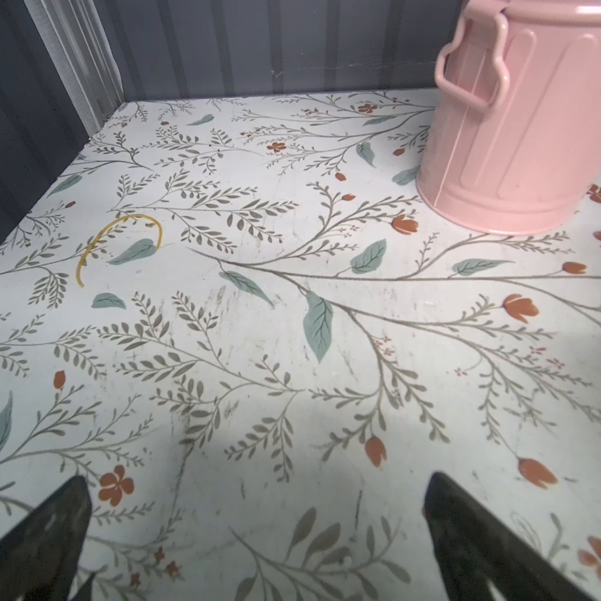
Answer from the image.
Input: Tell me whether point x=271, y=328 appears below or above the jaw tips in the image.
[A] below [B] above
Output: [B]
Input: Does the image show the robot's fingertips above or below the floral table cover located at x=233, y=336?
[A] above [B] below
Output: [B]
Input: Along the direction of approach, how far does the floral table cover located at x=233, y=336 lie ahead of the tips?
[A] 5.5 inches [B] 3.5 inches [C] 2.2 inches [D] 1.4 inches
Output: [B]
